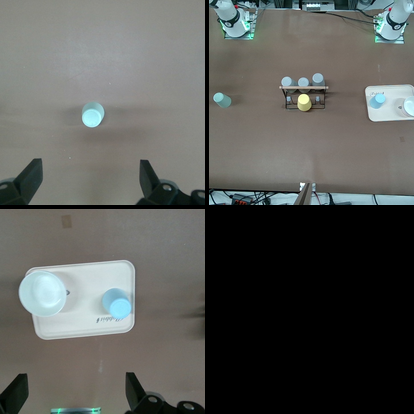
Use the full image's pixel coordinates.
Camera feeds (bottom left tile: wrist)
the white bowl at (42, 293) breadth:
0.121 m
